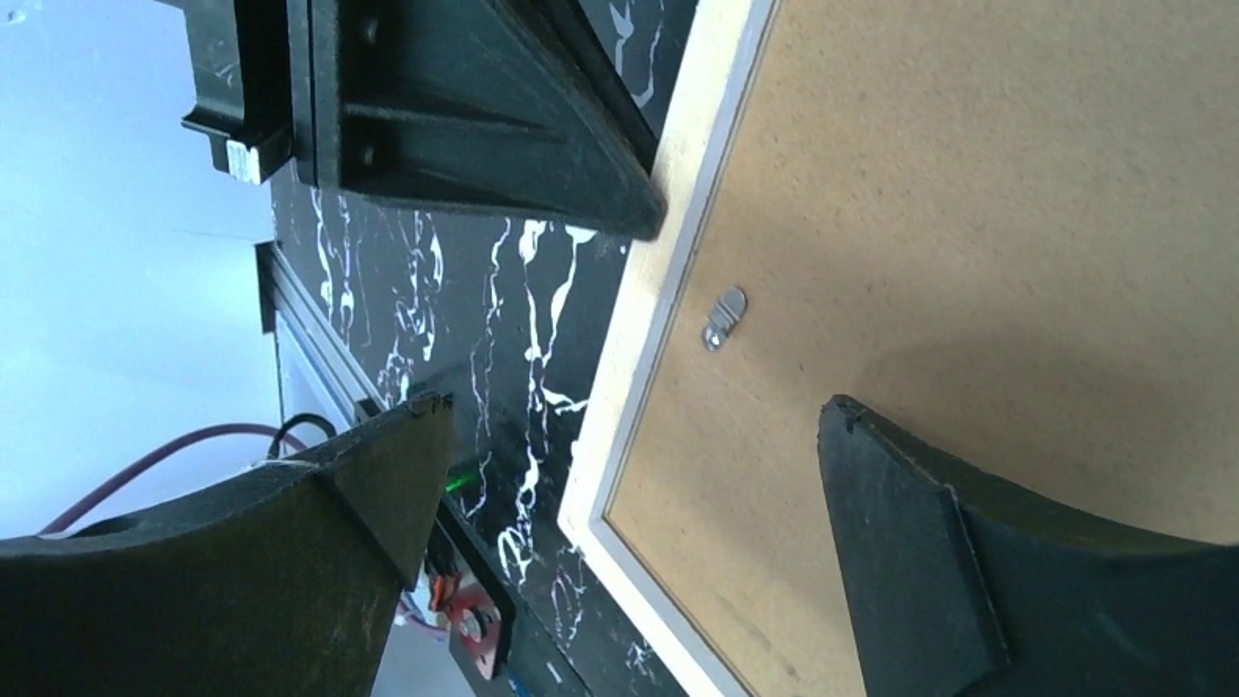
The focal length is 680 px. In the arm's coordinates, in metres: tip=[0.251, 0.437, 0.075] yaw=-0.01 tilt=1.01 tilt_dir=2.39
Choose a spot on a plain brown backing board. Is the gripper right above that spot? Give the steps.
Plain brown backing board: at (1017, 227)
Going straight down, the gripper lands at: (762, 366)
Offset right in the picture ≈ 0.059 m
Offset up in the picture ≈ 0.042 m
Picture right, in the arm's axes = (cos(yaw), sin(yaw)) = (cos(-0.01), sin(-0.01)) = (1.000, -0.010)
Picture up, in the arm's axes = (-sin(yaw), cos(yaw)) = (0.010, 1.000)
Move = offset right · picture right + offset up · picture up = 0.059 · (1.000, -0.010) + 0.042 · (0.010, 1.000) = (0.059, 0.041) m
Goal = tip + move = (0.251, 0.437) + (0.059, 0.041) = (0.310, 0.478) m
Distance to move = √(0.059² + 0.041²) = 0.072 m
Lined up (within 0.02 m)? 0.072 ≥ 0.02, so no
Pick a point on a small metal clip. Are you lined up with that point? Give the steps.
Small metal clip: at (730, 306)
Going straight down, the gripper lands at: (762, 366)
Offset right in the picture ≈ -0.011 m
Offset up in the picture ≈ 0.015 m
Picture right, in the arm's axes = (cos(yaw), sin(yaw)) = (cos(-0.01), sin(-0.01)) = (1.000, -0.010)
Picture up, in the arm's axes = (-sin(yaw), cos(yaw)) = (0.010, 1.000)
Move = offset right · picture right + offset up · picture up = -0.011 · (1.000, -0.010) + 0.015 · (0.010, 1.000) = (-0.011, 0.015) m
Goal = tip + move = (0.251, 0.437) + (-0.011, 0.015) = (0.240, 0.452) m
Distance to move = √((-0.011)² + 0.015²) = 0.019 m
Lined up (within 0.02 m)? 0.019 < 0.02, so yes
